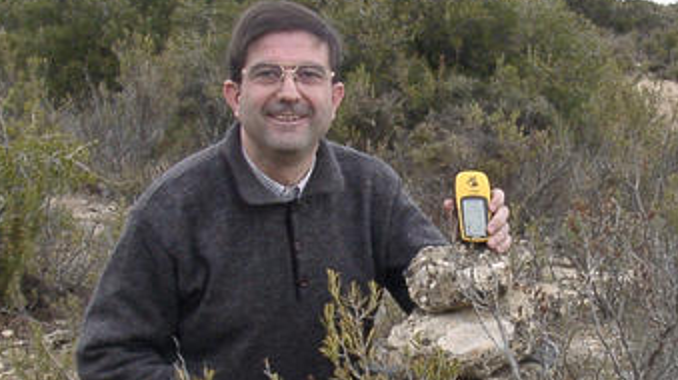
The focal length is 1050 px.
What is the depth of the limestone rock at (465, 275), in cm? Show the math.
Endpoints: (405, 285), (511, 269)
Real size: about 27.1 cm
Size in pixels = sqrt((511 - 405)^2 + (285 - 269)^2) = 107 px
Depth = focal length * real size / size in pixels = 1050 * 27.1 / 107 = 265.9 cm
